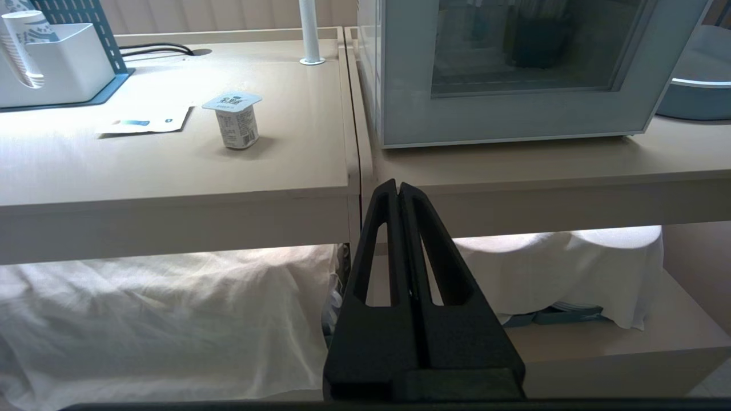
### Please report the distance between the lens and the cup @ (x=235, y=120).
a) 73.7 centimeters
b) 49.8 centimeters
b

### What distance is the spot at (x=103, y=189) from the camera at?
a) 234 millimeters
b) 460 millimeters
b

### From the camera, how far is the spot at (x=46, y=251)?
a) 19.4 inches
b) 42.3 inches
a

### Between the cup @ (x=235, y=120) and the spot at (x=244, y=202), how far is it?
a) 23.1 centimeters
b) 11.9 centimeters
b

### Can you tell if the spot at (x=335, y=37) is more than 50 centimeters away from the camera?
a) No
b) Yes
b

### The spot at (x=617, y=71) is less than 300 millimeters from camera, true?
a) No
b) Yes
a

